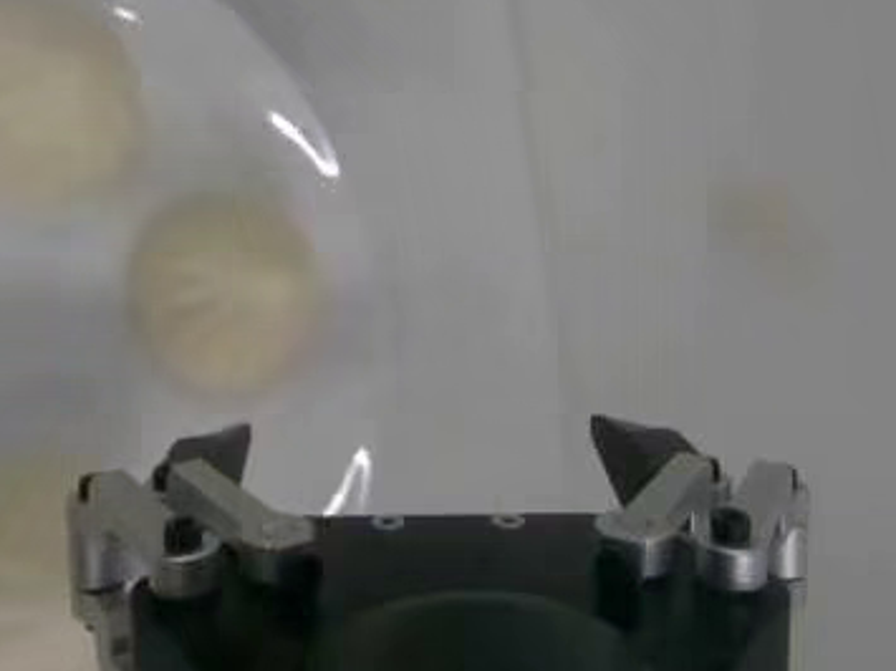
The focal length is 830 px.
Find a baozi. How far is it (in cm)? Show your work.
Pixel: (225, 283)
Opposite edges: (223, 192), (223, 394)
Apparent size = 394 - 192 = 202 px
Real size ≈ 8.6 cm
Distance from the camera = focal length · real size / apparent size = 830 · 8.6 / 202 = 35.3 cm
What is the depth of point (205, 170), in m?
0.36
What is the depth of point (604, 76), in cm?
52.8
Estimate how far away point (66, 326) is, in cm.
30.4
